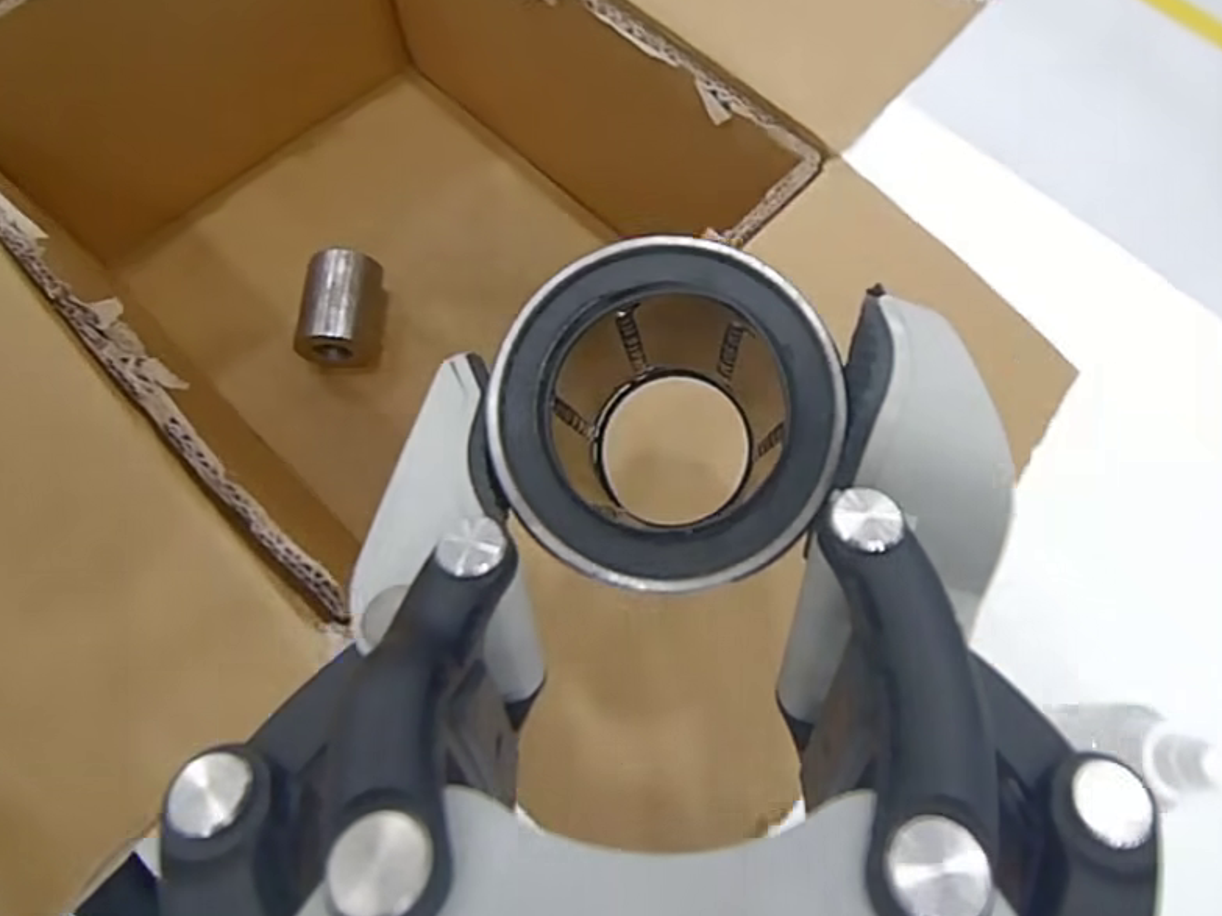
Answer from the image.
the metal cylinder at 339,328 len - 6 cm
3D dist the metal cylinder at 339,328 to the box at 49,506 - 17 cm
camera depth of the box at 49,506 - 20 cm
